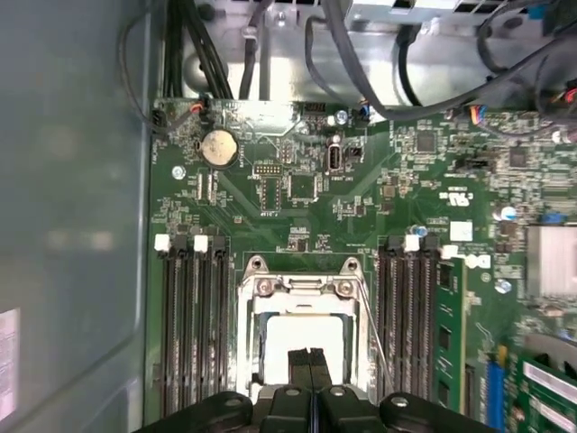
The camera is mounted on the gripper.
From the camera's point of view, is pixel (99, 129) or the green motherboard @ (271, 207) farther away? Reply in plain English.
That would be the green motherboard @ (271, 207).
whats closer to the camera pixel (226, 99) or pixel (416, 409)
Reply in plain English.
Pixel (416, 409) sits closer.
Please tell me the depth of pixel (24, 71) as seen from the camera. Reply in plain English.
Its depth is about 10 cm.
Work out how far pixel (287, 405) is from the camera's viewpoint. Reply in plain English.
Estimated at 10 cm.
